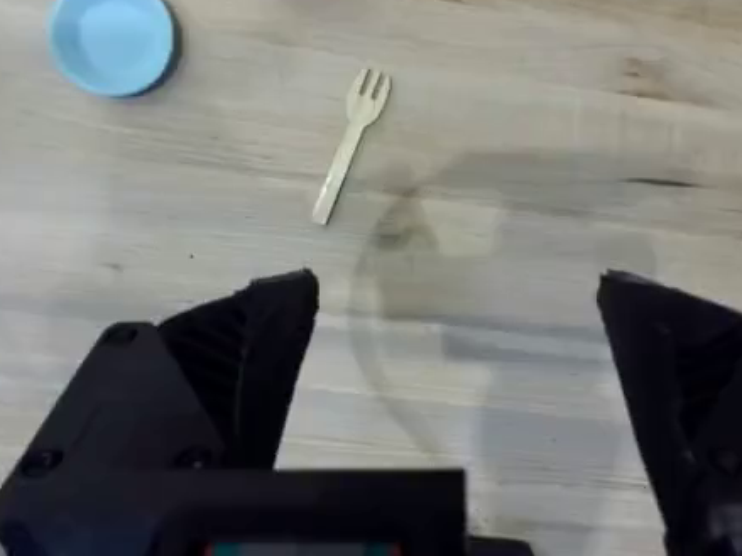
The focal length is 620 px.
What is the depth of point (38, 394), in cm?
43.2
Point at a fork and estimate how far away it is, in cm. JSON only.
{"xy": [350, 147], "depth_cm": 42.7}
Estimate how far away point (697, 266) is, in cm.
45.2
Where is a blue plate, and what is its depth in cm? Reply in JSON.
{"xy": [112, 36], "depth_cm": 41.2}
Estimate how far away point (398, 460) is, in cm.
45.1
